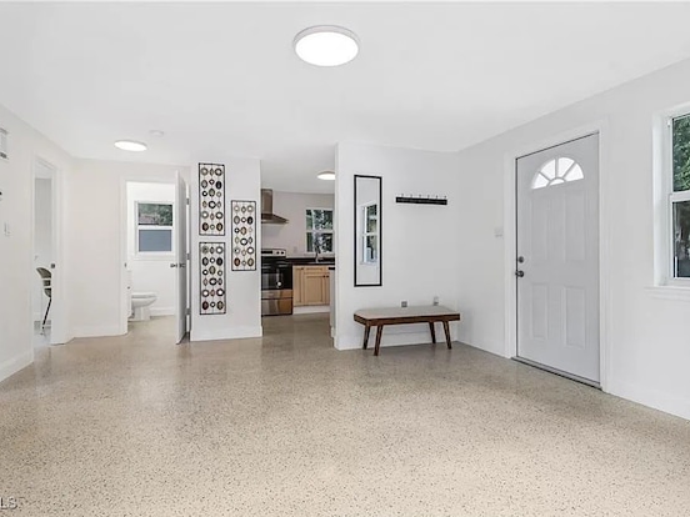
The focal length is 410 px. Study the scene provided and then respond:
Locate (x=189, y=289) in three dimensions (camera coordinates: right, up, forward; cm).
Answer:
(-190, -37, 501)

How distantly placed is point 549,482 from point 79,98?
3.93 meters

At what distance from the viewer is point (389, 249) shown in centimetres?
475

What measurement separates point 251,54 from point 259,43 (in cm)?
15

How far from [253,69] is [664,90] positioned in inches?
107

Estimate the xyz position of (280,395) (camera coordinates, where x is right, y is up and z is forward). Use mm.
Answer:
(-478, -1012, 3048)

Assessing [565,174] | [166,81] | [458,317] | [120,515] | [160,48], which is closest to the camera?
[120,515]

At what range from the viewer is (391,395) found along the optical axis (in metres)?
3.06

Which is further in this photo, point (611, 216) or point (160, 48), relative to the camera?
point (611, 216)

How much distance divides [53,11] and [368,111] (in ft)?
7.41

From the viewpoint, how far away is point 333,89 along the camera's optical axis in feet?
10.0

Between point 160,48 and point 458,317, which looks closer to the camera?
point 160,48

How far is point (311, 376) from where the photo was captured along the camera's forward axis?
353 centimetres

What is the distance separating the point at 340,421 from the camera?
2561 mm

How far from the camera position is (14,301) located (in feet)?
11.7

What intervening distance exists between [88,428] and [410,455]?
1877 mm

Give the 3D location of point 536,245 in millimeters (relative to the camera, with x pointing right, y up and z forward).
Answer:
(1798, 123, 3941)

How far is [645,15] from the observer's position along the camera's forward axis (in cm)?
219

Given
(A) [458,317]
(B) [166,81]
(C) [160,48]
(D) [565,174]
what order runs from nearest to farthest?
1. (C) [160,48]
2. (B) [166,81]
3. (D) [565,174]
4. (A) [458,317]

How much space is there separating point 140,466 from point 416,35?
105 inches

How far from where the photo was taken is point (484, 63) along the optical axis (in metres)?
2.69

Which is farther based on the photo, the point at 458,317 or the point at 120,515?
the point at 458,317

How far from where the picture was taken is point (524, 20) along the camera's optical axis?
221 cm
